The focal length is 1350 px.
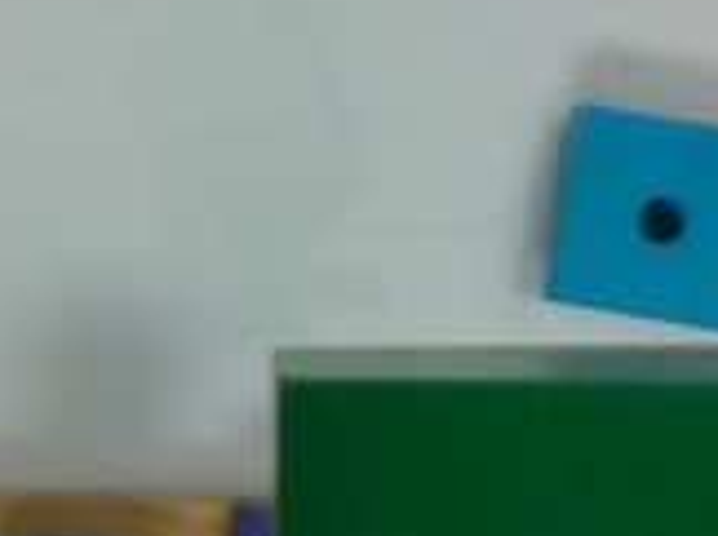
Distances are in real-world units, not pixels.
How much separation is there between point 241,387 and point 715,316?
45.5 centimetres

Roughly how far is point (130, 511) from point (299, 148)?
0.478 feet

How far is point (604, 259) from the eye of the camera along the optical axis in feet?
1.61

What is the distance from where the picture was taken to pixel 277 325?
1.646 feet

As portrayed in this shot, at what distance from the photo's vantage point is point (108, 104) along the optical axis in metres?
0.49

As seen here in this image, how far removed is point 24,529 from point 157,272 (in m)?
0.10

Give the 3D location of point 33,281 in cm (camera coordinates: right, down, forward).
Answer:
(-11.9, 0.5, 49.1)

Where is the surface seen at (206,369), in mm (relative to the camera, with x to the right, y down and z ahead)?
(-8, 5, 71)

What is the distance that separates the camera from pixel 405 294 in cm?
50.7

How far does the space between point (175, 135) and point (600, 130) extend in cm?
15.2

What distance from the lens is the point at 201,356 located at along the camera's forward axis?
498 mm

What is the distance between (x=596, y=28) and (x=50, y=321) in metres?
0.23

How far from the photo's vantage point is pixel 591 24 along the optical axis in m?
0.51

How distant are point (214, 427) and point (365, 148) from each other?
439mm

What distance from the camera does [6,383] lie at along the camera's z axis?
49.1cm

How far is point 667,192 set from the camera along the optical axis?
49.2cm

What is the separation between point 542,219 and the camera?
1.681 ft

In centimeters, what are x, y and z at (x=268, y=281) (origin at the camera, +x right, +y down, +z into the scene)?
(-3.3, 0.5, 50.1)
